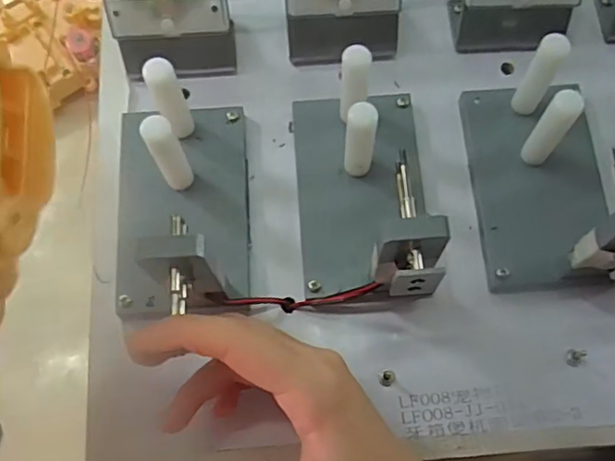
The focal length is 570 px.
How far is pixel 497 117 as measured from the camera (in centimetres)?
33.2

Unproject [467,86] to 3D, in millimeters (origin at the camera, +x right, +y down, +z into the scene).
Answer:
(98, -85, 350)

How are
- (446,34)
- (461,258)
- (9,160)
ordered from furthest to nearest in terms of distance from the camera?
(446,34)
(461,258)
(9,160)

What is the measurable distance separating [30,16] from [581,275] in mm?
403

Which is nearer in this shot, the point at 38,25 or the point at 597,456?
the point at 597,456

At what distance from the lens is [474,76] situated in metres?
0.355

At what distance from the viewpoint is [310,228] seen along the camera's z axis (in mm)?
308

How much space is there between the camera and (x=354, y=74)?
0.966ft

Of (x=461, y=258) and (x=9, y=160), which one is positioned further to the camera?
(x=461, y=258)

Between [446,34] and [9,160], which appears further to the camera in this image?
[446,34]

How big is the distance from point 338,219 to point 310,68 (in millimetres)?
106

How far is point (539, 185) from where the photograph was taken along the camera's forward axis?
0.313 metres

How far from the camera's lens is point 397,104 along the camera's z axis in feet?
1.100

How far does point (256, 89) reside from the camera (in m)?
0.355

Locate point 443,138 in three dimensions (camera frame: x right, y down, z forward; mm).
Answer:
(81, -52, 338)

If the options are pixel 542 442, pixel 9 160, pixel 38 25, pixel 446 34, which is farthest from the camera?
pixel 38 25

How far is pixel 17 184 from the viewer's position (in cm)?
20.4

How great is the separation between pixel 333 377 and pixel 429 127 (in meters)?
0.182

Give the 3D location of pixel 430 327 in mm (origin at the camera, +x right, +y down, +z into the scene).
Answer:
(66, 53, 294)

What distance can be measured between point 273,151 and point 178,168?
0.206 feet

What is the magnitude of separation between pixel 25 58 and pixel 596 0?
0.383m

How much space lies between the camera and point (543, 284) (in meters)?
0.292

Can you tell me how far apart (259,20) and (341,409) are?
26.1 cm
